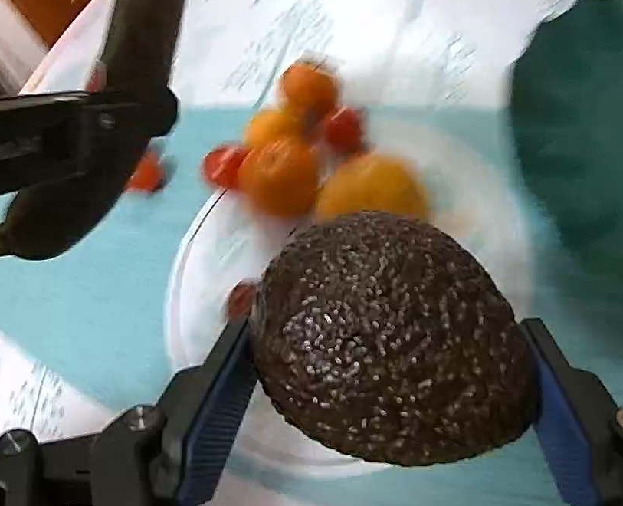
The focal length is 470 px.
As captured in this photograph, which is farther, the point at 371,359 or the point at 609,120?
the point at 609,120

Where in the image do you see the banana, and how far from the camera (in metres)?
(146, 18), 0.148 metres

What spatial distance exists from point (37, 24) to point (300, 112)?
1303 mm

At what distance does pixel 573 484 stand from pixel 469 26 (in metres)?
0.305

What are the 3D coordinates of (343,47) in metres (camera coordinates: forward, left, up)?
(0.321, -0.021, 0.150)

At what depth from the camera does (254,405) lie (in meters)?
0.230

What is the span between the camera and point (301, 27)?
0.351 m

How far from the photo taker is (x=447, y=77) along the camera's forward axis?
27.2 centimetres

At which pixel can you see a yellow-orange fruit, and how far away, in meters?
(372, 187), 0.198 meters

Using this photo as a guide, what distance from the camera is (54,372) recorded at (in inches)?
11.58

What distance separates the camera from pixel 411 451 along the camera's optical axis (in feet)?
0.279

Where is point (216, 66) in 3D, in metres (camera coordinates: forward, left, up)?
(0.370, 0.085, 0.155)

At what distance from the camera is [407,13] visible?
0.314 meters

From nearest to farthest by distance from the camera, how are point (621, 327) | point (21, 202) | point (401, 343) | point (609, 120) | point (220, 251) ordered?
point (401, 343) < point (21, 202) < point (621, 327) < point (609, 120) < point (220, 251)

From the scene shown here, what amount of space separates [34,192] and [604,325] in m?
0.239

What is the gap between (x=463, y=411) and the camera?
0.083m

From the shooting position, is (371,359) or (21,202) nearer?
(371,359)

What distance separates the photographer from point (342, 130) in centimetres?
26.0

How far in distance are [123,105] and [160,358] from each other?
0.168 metres
